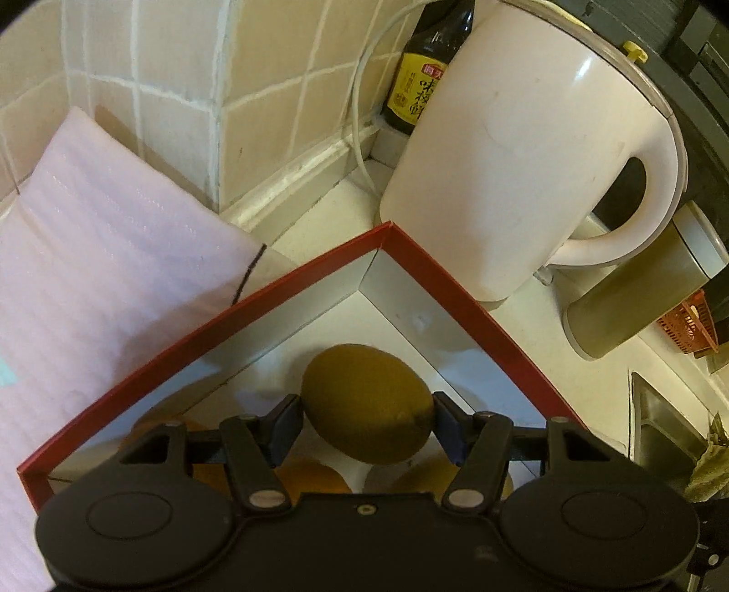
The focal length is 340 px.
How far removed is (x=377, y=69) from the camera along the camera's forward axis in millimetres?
254

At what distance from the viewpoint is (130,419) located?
4.57 inches

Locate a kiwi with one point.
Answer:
[367,402]

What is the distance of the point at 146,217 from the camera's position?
0.160 meters

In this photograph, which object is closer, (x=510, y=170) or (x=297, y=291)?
(x=297, y=291)

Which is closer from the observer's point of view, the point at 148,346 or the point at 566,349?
the point at 148,346

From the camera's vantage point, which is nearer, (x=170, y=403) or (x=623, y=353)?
(x=170, y=403)

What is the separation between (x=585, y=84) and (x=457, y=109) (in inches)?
3.34

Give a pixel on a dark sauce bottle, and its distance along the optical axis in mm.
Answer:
(421, 86), 288 mm

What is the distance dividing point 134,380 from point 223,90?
134 millimetres

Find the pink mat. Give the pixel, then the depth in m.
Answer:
(91, 254), 0.154 m

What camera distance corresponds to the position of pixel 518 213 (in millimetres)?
204

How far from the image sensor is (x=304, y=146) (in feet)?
0.783

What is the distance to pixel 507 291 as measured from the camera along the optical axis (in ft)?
0.917

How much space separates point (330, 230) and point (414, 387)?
0.637 feet

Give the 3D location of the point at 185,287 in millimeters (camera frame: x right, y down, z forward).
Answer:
(-106, -19, 179)

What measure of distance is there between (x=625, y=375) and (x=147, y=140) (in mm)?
523

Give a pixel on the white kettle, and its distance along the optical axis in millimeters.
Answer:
(523, 154), 172 millimeters

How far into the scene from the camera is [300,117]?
0.203m

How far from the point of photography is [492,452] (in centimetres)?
7.8

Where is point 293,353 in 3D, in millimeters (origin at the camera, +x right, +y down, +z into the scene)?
(-42, 20, 194)
